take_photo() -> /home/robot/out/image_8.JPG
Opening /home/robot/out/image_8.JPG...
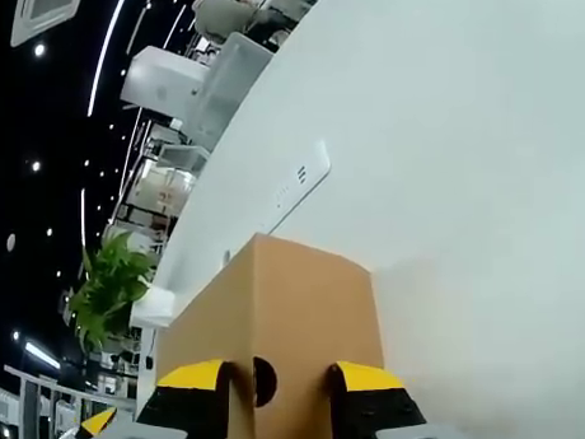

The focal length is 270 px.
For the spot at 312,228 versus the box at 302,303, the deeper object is the spot at 312,228.
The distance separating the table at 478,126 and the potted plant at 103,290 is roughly 81.7 cm.
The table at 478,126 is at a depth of 14.1 cm.
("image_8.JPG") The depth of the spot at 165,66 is 365.8 cm.
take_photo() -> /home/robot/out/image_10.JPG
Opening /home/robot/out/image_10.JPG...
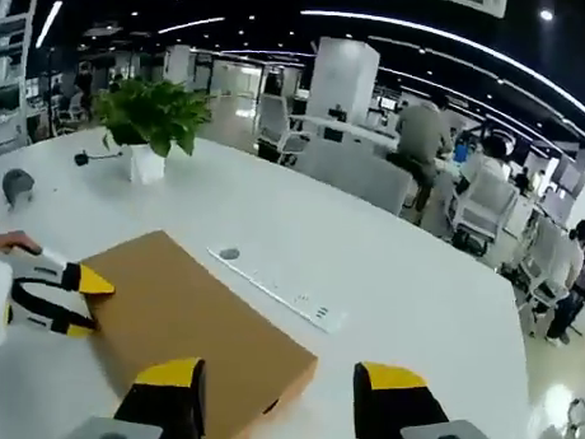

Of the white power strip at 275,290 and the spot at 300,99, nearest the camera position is the white power strip at 275,290.
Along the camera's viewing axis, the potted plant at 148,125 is 61.8 cm out.
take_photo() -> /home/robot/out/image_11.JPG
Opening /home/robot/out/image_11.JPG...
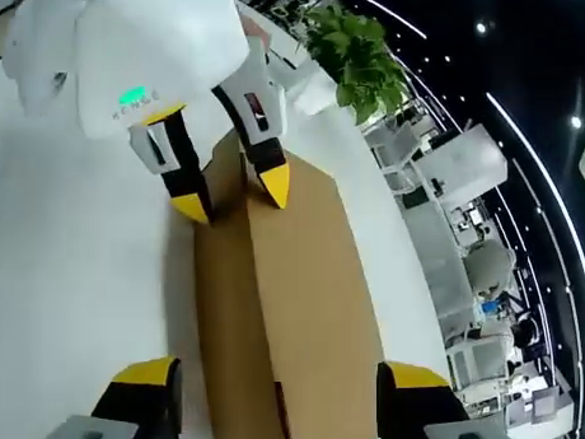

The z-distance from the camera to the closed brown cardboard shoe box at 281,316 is 16.4 cm.
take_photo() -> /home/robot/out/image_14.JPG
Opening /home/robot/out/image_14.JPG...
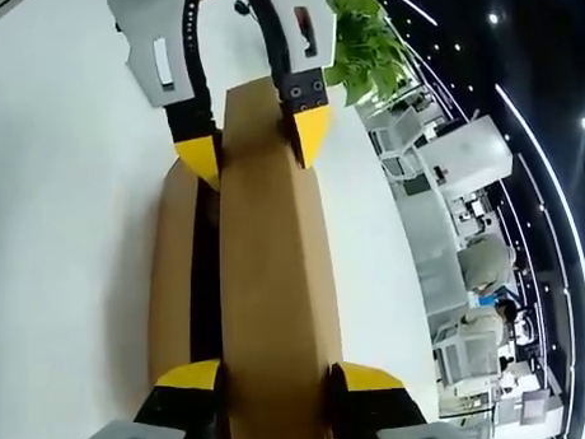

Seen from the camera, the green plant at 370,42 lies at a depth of 48.0 cm.
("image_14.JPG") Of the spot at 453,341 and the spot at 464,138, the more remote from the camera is the spot at 464,138.
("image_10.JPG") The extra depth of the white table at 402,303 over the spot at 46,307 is 30.3 cm.
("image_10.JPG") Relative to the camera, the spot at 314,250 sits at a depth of 59.8 cm.
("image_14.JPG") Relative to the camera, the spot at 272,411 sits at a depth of 8.6 cm.
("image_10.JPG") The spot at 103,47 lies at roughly 386.4 cm from the camera.
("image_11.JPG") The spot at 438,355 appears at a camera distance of 69.5 cm.
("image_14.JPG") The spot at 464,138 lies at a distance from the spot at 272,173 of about 507.1 cm.
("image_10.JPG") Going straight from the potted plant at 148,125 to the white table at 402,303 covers 75.2 cm.
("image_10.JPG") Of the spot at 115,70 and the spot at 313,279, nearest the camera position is the spot at 313,279.
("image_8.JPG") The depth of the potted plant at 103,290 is 58.2 cm.
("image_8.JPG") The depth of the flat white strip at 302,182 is 31.4 cm.
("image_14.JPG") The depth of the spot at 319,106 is 13.8 cm.
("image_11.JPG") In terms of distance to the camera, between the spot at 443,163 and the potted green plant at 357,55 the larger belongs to the spot at 443,163.
